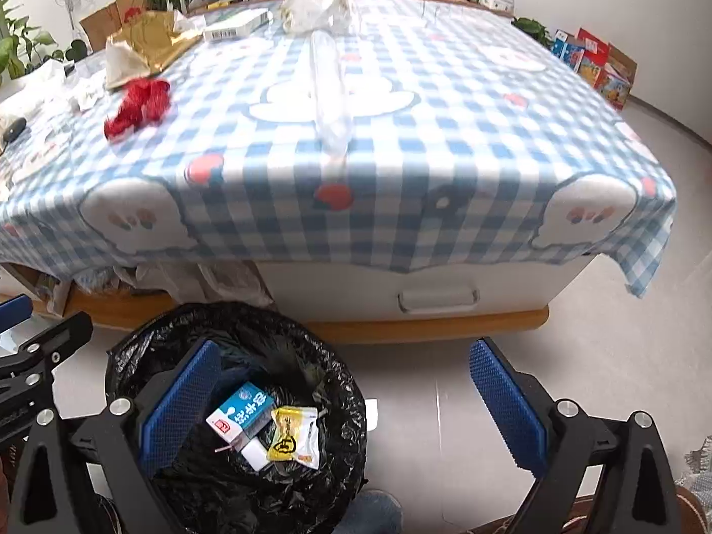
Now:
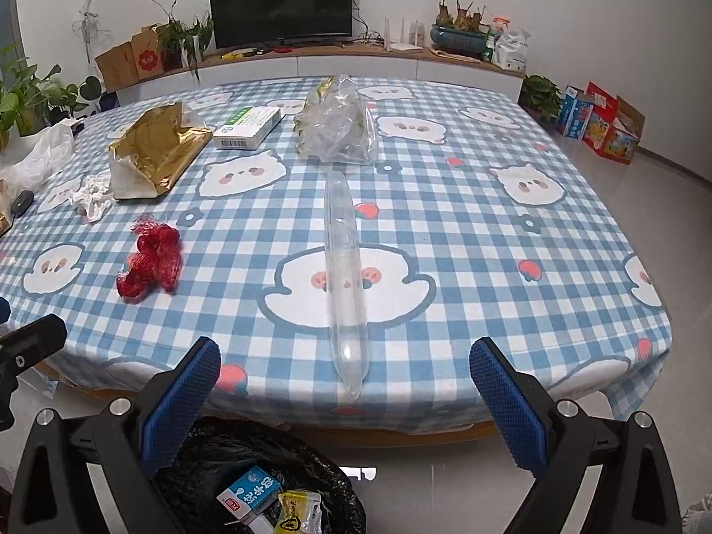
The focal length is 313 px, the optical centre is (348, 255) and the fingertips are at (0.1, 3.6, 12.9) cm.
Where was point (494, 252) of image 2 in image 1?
[478, 86]
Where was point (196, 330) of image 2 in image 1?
[178, 141]
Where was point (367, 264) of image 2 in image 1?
[351, 83]
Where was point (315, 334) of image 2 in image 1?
[298, 124]
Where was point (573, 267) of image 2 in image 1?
[560, 108]
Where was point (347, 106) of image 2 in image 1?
out of view
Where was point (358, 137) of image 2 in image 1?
[342, 13]
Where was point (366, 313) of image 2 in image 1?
[350, 109]
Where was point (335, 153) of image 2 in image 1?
[320, 21]
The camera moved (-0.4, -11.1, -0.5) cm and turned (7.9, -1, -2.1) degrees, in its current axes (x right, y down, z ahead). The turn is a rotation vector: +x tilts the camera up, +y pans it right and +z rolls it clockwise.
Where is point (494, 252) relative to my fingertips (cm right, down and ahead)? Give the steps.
Match in image 1: (478, 86)
Lens distortion: too large to triangulate
Estimated depth ≈ 25.2 cm
Right of the camera ≈ 12.7 cm
Down from the camera ≈ -0.3 cm
From the fingertips = (right, down, depth) - fingertips = (12.7, -0.3, 25.2) - (0.1, 3.6, 12.9) = (12.6, -3.9, 12.3) cm
Would the fingertips close on that exact spot? no
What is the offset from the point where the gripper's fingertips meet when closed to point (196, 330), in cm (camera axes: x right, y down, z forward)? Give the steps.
Match in image 1: (178, 141)
Lens distortion: too large to triangulate
Estimated depth ≈ 20.1 cm
Right of the camera ≈ -10.9 cm
Down from the camera ≈ 5.4 cm
From the fingertips = (right, down, depth) - fingertips = (-10.9, 5.4, 20.1) - (0.1, 3.6, 12.9) = (-11.0, 1.8, 7.2) cm
Would the fingertips close on that exact spot? no
